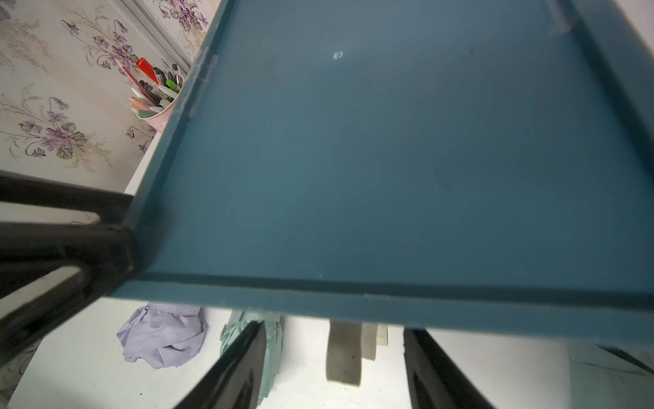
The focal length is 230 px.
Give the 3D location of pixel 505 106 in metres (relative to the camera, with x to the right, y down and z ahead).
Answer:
(0.053, -0.027, 0.069)

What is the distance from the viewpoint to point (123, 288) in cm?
8.2

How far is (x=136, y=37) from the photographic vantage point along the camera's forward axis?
541 mm

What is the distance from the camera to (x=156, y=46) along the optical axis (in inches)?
22.46

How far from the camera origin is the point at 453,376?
6.6cm

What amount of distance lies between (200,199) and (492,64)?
0.385ft

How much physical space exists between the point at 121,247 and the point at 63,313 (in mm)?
22

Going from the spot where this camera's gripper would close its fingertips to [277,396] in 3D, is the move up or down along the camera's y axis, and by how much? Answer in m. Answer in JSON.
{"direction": "down", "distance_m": 0.147}

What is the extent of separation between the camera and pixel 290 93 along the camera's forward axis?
97 mm

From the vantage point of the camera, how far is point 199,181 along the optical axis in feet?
0.299

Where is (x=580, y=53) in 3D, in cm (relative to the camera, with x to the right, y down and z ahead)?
(8.6, -4.7, 7.8)

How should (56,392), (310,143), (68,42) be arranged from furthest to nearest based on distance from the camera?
(68,42), (56,392), (310,143)

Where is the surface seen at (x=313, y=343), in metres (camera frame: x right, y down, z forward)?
(-0.017, 0.149, 0.262)

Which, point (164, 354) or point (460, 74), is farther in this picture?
point (164, 354)

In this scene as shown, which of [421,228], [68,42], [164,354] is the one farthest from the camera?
[68,42]

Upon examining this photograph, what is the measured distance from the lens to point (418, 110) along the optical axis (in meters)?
0.079

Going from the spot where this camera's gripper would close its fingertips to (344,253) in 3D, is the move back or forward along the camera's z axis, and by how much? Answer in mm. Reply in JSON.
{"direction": "back", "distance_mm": 29}

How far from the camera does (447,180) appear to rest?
6.5 centimetres

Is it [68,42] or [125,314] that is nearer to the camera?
[125,314]

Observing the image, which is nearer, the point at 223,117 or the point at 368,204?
the point at 368,204

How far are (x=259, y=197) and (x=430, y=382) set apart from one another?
3.15 inches

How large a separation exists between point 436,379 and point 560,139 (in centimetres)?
7.3

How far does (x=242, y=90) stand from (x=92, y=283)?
0.290ft

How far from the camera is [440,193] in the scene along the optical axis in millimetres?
65

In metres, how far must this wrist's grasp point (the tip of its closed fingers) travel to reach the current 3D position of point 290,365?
0.208

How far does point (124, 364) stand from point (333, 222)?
436 millimetres

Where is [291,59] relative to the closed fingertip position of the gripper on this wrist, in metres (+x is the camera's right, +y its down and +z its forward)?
(-0.018, -0.113, 0.011)
